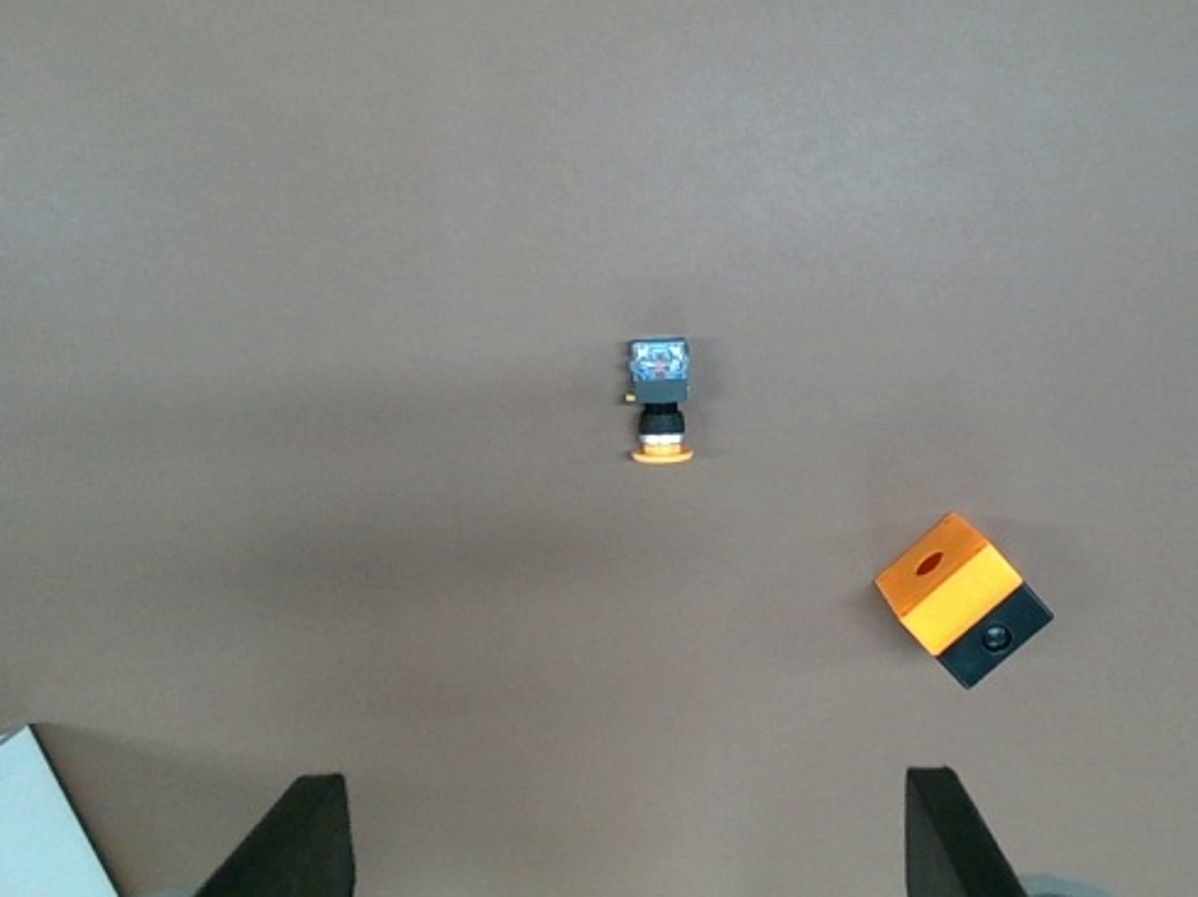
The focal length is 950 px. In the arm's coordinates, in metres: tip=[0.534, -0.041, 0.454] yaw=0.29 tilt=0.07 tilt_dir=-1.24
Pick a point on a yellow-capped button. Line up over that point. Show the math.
Yellow-capped button: pixel (663, 404)
Where the gripper would land: (664, 414)
Error right in the picture ≈ 0.000 m
Error up in the picture ≈ 0.005 m
Picture right, in the arm's axes = (cos(yaw), sin(yaw)) = (cos(0.29), sin(0.29)) = (0.958, 0.286)
Picture up, in the arm's axes = (-sin(yaw), cos(yaw)) = (-0.286, 0.958)
Move = error right * picture right + error up * picture up = 0.000 * (0.958, 0.286) + 0.005 * (-0.286, 0.958) = (-0.001, 0.005) m
New position = tip + move = (0.534, -0.041) + (-0.001, 0.005) = (0.533, -0.036) m
Distance to move = sqrt((-0.001)^2 + 0.005^2) = 0.005 m
Lined up before the move (within 0.02 m)? 0.005 < 0.02, so yes
